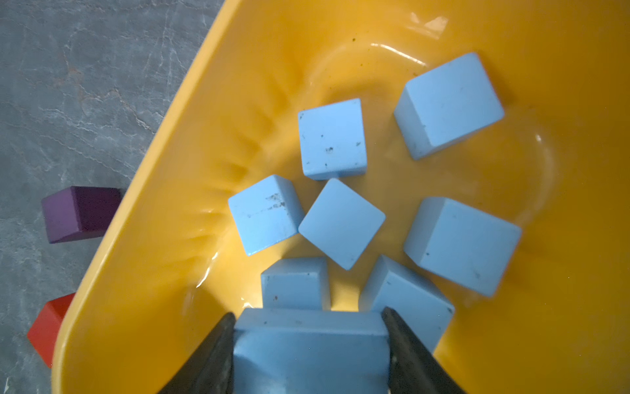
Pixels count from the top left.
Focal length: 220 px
- how much farther is the point at 250,185 compared to the point at 201,154
- 0.039 m
- Could you estimate how far the point at 210,151 is from the camera?
- 0.107 m
- Now determine: the point at 102,356 or the point at 100,77, which is farther from the camera?
- the point at 100,77
- At what distance from the camera does the point at 273,301 appear?
- 0.107 m
- Could you estimate how far the point at 284,351 is from the camera?
- 0.078 m
